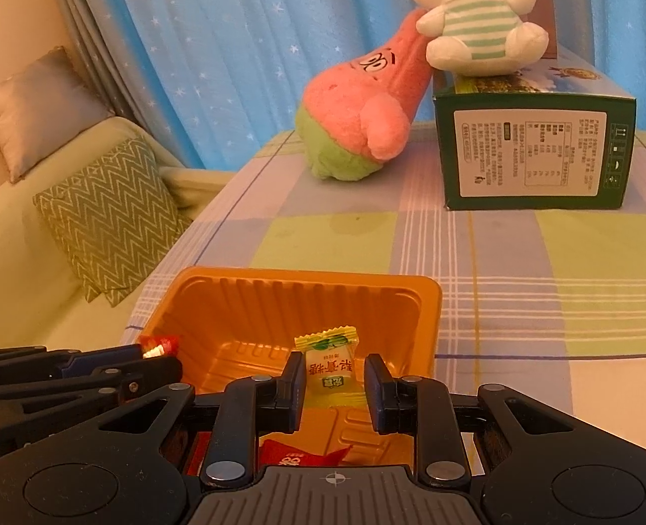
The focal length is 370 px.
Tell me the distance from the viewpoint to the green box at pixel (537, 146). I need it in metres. 0.300 metres.
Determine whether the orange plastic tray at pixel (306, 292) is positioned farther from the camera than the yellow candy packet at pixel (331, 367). Yes.
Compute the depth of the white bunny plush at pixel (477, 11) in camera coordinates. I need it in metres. 0.264 metres.
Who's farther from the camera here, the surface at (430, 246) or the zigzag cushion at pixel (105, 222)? The zigzag cushion at pixel (105, 222).
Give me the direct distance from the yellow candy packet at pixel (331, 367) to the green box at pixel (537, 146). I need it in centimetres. 29.5 centimetres.
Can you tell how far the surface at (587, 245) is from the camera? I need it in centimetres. 29.0 centimetres.
